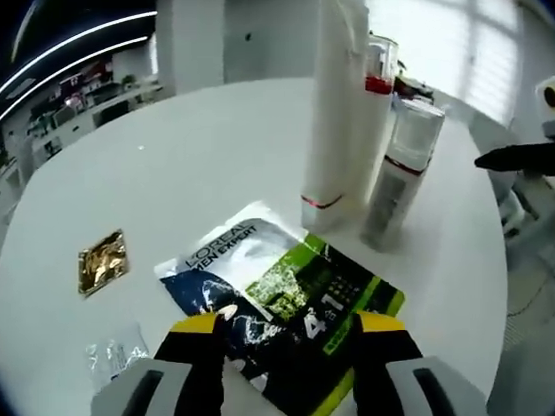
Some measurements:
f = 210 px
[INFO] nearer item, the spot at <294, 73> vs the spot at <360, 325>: the spot at <360, 325>
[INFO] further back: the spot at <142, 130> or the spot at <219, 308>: the spot at <142, 130>
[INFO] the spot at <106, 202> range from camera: 218 millimetres
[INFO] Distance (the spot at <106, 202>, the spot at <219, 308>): 227 millimetres
